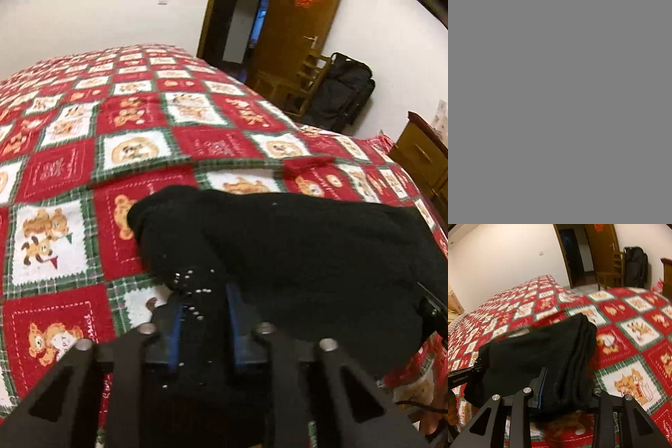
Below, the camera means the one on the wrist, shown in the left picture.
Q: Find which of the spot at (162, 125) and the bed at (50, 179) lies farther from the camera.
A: spot at (162, 125)
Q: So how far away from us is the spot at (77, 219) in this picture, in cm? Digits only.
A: 13.8
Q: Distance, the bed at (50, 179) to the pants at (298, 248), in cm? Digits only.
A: 23.2
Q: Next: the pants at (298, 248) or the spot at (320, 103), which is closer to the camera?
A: pants at (298, 248)
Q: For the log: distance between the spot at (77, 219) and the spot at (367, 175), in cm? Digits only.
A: 39.8
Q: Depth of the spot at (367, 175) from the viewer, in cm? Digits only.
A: 29.0
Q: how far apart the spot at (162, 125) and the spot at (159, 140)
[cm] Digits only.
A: 3.6
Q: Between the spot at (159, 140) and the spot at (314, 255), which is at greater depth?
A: spot at (159, 140)
